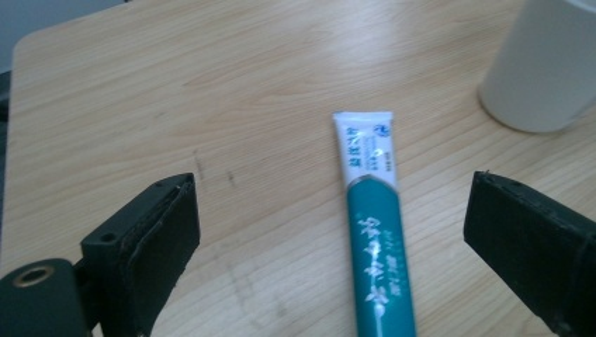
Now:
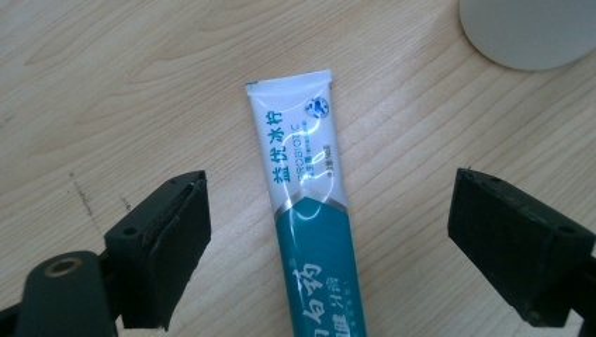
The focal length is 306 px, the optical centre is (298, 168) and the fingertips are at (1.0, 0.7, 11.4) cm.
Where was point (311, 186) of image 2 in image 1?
[375, 173]
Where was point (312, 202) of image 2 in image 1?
[375, 183]
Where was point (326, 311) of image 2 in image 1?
[383, 250]
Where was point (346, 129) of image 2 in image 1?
[398, 151]
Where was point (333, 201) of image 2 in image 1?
[389, 186]
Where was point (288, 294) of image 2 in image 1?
[352, 239]
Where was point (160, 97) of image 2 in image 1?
[270, 115]
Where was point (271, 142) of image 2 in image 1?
[349, 144]
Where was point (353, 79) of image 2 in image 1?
[405, 123]
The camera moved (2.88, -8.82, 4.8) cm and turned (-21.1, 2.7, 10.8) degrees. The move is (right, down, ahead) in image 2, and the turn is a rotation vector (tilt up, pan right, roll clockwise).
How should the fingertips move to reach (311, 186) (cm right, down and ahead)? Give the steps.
In image 1: (375, 173)
Lens distortion: small
With the camera's turn undone = (375, 173) rotated by (21.1, -2.7, -10.8) degrees = (353, 42)
Shift in y = 42 - 186 = -144 px
Pixels from centre = 42 - 168 = -126 px
Depth = (focal length * move down - pixels from centre * move ahead) / shift = (306 * (-8.82) - (-126) * 4.8) / (-144) = (-2698.92 - (-604.8)) / (-144) = -2094.12 / (-144) = 14.5 cm
Right of the camera = (x - centre x) * depth / focal length = (311 - 298) * 14.5 / 306 = 0.6 cm
Down from the camera = (y - centre y) * depth / focal length = (186 - 168) * 14.5 / 306 = 0.9 cm
Offset = (right, down, depth) - fingertips = (0.6, 0.9, 14.5) - (1.0, 0.7, 11.4) = (-0.4, 0.2, 3.1) cm
Between the fingers? no
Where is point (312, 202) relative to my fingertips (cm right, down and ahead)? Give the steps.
In image 1: (375, 183)
Lens distortion: small
With the camera's turn undone = (375, 183) rotated by (21.1, -2.7, -10.8) degrees = (354, 53)
Shift in y = 53 - 202 = -149 px
Pixels from centre = 53 - 168 = -115 px
Depth = (focal length * move down - pixels from centre * move ahead) / shift = (306 * (-8.82) - (-115) * 4.8) / (-149) = (-2698.92 - (-552)) / (-149) = -2146.92 / (-149) = 14.4 cm
Right of the camera = (x - centre x) * depth / focal length = (312 - 298) * 14.4 / 306 = 0.7 cm
Down from the camera = (y - centre y) * depth / focal length = (202 - 168) * 14.4 / 306 = 1.6 cm
Offset = (right, down, depth) - fingertips = (0.7, 1.6, 14.4) - (1.0, 0.7, 11.4) = (-0.3, 0.9, 3.0) cm
Between the fingers? no
